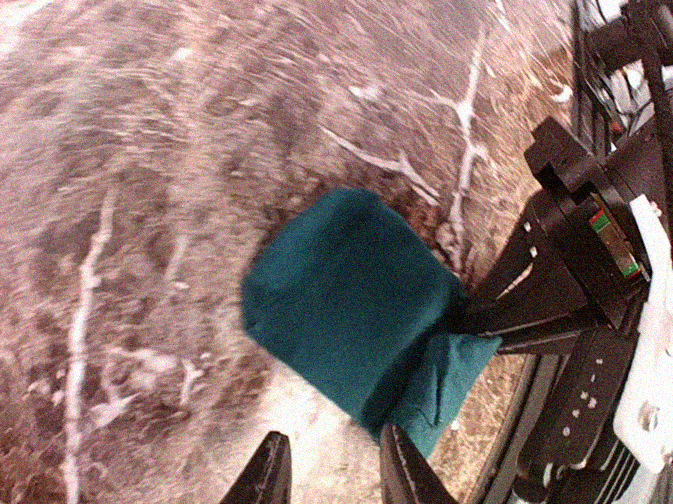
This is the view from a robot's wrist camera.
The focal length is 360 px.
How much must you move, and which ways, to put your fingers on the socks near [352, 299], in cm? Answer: Right: 0.8 centimetres, up: 0.5 centimetres, forward: 6.9 centimetres
